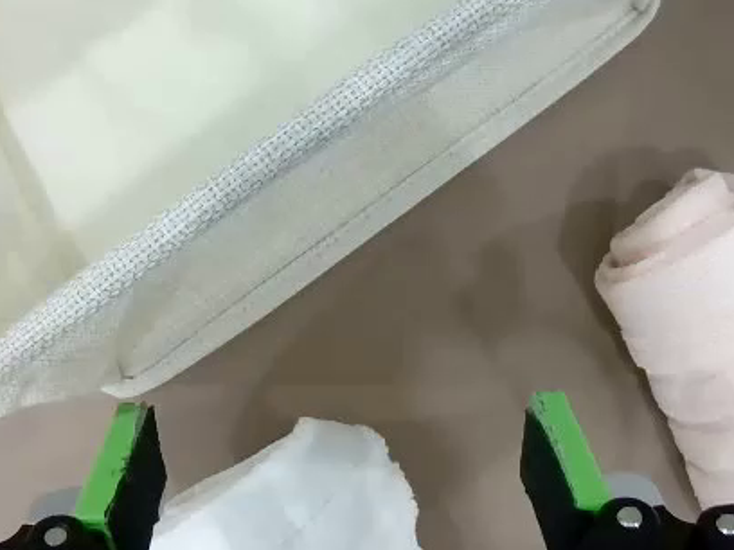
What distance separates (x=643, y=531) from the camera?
93mm

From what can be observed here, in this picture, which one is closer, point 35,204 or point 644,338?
point 644,338

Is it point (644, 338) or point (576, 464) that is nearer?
point (576, 464)

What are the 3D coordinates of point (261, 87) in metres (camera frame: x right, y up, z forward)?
(-0.040, 0.072, 0.243)

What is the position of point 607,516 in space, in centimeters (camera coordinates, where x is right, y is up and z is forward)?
(3.9, -4.0, 9.7)

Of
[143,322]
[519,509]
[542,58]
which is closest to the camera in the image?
[143,322]

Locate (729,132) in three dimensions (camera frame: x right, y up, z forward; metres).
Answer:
(0.145, 0.054, 0.228)

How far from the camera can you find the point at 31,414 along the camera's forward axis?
24.9 cm

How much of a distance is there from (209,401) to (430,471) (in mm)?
88

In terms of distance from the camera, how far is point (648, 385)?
0.758 feet

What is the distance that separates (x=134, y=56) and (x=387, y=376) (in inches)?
6.46

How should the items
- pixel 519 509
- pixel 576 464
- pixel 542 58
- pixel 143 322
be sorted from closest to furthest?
pixel 576 464
pixel 143 322
pixel 542 58
pixel 519 509

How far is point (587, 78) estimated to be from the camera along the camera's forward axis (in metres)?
0.23

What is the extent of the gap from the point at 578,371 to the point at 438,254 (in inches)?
2.70

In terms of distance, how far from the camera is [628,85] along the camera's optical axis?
0.23 m

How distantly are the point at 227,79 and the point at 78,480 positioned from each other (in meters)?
0.18

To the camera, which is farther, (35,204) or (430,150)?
(35,204)

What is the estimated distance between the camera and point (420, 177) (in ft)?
0.76

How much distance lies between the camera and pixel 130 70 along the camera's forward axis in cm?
24.7

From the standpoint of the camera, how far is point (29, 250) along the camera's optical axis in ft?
0.73

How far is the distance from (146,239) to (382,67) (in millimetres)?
51

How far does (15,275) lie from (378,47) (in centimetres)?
15.8

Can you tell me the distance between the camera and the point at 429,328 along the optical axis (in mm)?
237
